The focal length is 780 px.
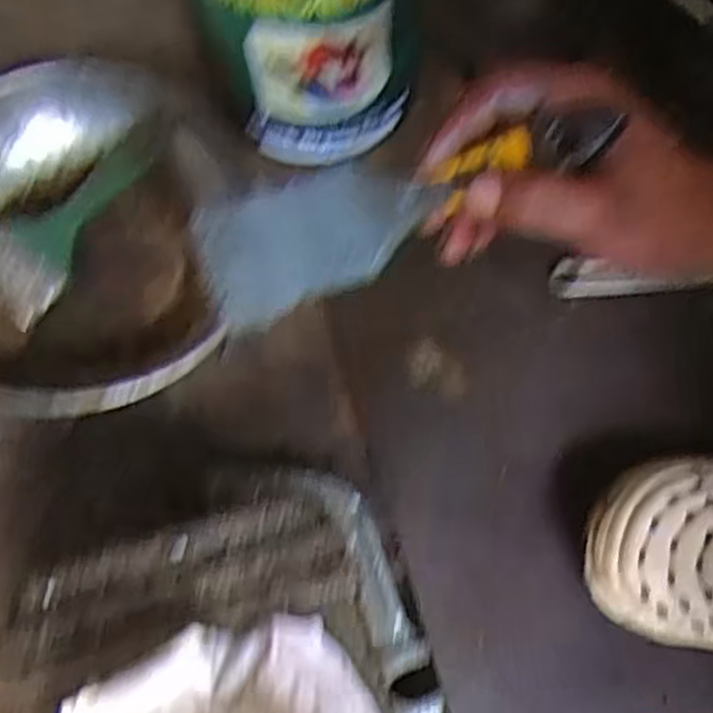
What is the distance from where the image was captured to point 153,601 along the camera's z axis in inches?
16.03

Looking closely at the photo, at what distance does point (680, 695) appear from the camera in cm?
46.9

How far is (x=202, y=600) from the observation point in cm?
40.5

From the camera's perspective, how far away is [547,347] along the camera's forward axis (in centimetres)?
57.4

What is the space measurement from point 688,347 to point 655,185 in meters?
0.314

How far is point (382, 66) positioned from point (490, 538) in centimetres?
32.8

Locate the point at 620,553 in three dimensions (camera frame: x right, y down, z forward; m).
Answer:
(0.160, 0.119, 0.451)

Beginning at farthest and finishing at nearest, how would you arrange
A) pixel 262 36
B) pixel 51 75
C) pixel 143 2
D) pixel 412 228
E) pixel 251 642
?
pixel 143 2 > pixel 51 75 > pixel 262 36 > pixel 251 642 > pixel 412 228

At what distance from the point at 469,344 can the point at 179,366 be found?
0.667 feet

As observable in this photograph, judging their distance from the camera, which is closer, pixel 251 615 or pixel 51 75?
pixel 251 615

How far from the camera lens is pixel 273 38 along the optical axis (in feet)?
1.658

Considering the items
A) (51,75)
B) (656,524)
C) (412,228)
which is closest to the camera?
(412,228)

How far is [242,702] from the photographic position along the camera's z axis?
36.6 cm

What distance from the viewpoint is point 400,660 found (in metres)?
0.468

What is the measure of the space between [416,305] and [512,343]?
0.077m

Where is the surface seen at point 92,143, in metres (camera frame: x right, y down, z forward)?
(-0.196, -0.159, 0.634)

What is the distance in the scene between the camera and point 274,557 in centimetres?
40.9

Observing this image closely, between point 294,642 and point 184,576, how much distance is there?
0.072m

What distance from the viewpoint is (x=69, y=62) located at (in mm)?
620

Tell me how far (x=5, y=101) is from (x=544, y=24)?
434 millimetres

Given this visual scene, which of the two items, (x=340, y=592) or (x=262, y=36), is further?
(x=262, y=36)

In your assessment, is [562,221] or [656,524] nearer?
[562,221]

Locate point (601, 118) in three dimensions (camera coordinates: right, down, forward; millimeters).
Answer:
(92, -88, 288)
